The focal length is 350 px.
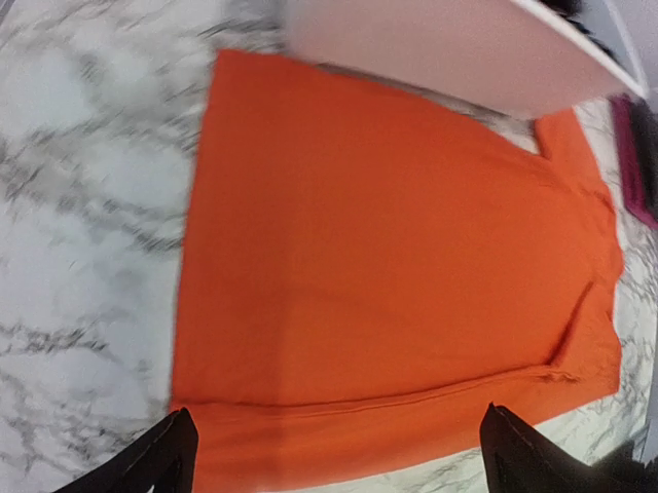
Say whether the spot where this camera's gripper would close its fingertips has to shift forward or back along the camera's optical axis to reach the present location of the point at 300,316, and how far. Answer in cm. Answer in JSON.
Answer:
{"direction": "forward", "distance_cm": 15.8}

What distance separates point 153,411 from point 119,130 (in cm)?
20.8

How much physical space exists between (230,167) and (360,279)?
0.428 feet

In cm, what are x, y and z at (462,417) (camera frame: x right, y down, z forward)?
(12.2, 15.9, 29.5)

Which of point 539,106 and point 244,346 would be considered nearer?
point 244,346

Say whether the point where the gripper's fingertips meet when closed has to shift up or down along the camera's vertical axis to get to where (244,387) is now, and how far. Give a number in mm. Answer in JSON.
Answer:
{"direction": "down", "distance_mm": 43}

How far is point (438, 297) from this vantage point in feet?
0.969

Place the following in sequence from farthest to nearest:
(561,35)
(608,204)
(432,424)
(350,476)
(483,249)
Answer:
(608,204), (483,249), (432,424), (350,476), (561,35)

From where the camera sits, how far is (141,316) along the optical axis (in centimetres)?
21.4

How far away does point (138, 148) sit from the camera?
0.220 m

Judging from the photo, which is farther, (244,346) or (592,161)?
(592,161)

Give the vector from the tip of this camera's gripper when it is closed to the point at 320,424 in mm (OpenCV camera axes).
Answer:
(-13, 80, 155)

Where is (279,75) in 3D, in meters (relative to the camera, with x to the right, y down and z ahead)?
(-0.046, -0.146, 0.256)

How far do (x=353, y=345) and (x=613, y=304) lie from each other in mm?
436

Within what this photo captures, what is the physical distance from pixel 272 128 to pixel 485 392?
1.030ft

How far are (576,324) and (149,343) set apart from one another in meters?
0.467

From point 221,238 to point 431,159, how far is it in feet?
0.650

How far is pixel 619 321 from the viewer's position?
0.434m

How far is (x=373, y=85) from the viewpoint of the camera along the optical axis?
0.944 ft

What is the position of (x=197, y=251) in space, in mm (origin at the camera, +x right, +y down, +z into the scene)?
(-96, -2, 229)

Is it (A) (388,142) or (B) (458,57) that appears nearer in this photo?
(B) (458,57)

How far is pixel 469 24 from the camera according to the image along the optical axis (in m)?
0.183

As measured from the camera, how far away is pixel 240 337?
0.766 feet

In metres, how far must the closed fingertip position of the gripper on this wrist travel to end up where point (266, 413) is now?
0.163

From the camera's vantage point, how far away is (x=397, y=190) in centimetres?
28.9

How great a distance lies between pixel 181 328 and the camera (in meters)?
0.221

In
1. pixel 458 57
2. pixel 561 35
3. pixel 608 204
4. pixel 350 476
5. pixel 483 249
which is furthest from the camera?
pixel 608 204
